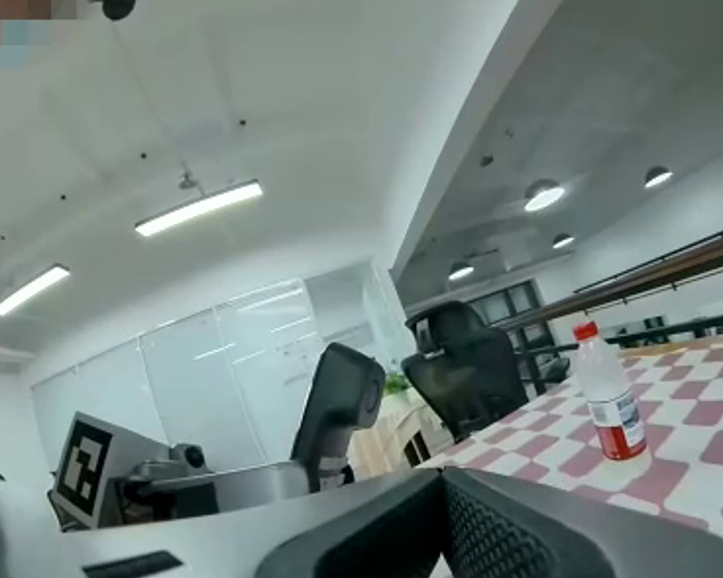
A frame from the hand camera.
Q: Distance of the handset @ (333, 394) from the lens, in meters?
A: 0.161 meters
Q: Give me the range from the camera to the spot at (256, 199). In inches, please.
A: 151.4 inches
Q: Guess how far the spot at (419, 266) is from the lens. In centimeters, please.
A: 556.5 centimeters
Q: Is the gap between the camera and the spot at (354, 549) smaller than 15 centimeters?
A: Yes
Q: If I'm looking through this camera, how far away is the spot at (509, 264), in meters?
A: 5.225 meters
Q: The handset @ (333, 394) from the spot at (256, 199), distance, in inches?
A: 161.4 inches
